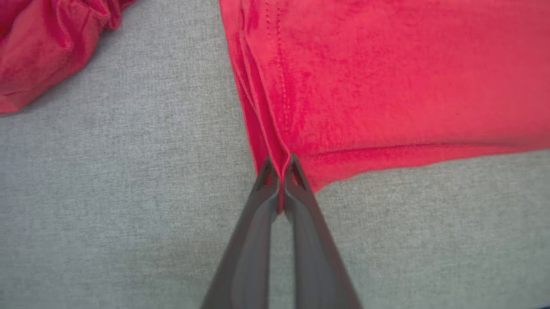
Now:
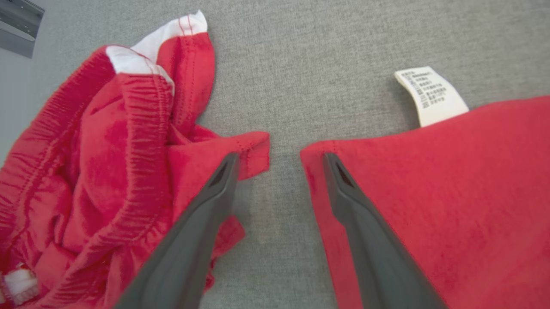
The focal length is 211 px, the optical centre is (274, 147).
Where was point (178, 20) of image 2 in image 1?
out of view
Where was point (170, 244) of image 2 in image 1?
on the gripper
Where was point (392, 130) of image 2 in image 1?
out of view
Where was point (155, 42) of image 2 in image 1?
out of view
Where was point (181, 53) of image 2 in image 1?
out of view
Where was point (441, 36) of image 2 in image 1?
out of view
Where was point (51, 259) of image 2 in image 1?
out of view
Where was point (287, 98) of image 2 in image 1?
out of view
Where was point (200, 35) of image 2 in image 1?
out of view
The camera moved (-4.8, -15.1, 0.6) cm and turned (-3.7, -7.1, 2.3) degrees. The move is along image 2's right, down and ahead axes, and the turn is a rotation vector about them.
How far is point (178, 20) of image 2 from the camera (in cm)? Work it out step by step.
Same point in image 1: out of view, so can't triangulate
Depth by eye ≈ 13.0 cm
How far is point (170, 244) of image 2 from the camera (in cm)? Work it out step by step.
Same point in image 1: it moves with the camera, so can't triangulate
Depth by eye ≈ 6.1 cm
